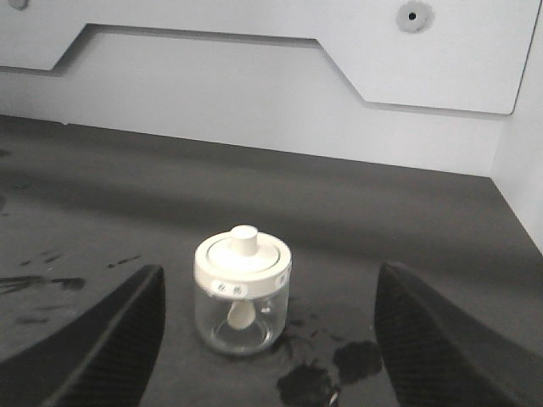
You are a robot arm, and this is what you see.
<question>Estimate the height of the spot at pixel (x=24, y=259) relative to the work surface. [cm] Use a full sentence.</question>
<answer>Relative to the work surface, the height of the spot at pixel (x=24, y=259) is 0.0 centimetres.</answer>
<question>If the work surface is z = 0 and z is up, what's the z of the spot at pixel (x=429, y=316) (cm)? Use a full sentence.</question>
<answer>The spot at pixel (x=429, y=316) is 21.1 centimetres above the work surface.</answer>
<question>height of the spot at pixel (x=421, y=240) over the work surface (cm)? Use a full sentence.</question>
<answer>Relative to the work surface, the height of the spot at pixel (x=421, y=240) is 0.0 centimetres.</answer>
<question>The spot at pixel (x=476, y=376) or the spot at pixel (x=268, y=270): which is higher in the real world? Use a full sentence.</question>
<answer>The one that's higher is the spot at pixel (x=476, y=376).</answer>
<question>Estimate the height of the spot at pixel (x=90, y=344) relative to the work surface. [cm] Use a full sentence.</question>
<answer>Relative to the work surface, the height of the spot at pixel (x=90, y=344) is 21.0 centimetres.</answer>
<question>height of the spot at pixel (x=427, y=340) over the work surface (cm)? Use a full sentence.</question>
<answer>Relative to the work surface, the height of the spot at pixel (x=427, y=340) is 20.7 centimetres.</answer>
